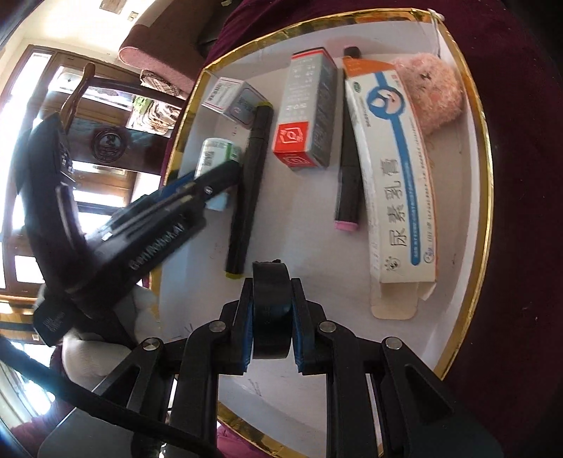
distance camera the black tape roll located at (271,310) I'd estimate 9.6 cm.
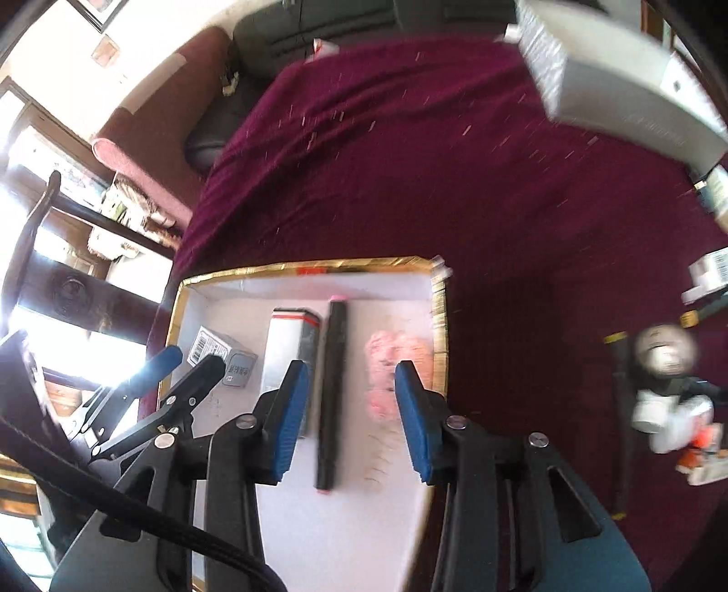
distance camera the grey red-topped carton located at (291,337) I'd estimate 19.6 cm.
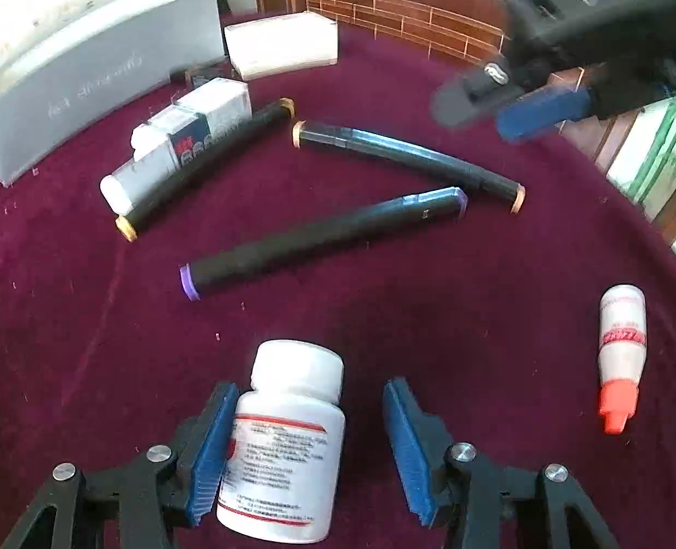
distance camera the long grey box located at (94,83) I'd estimate 21.3 cm.
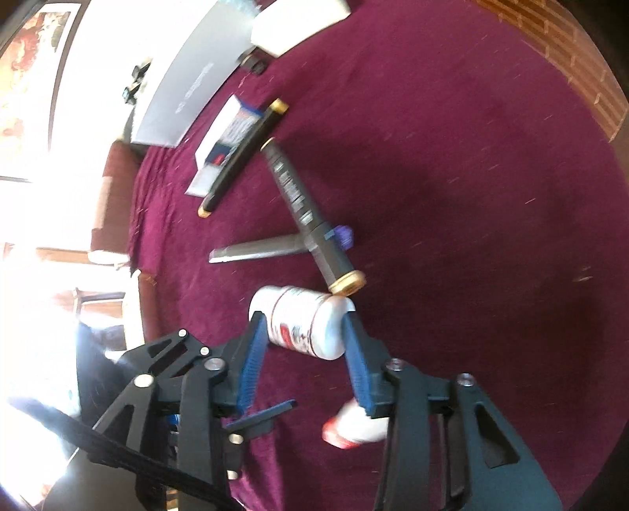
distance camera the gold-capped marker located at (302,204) I'd estimate 14.6 cm.
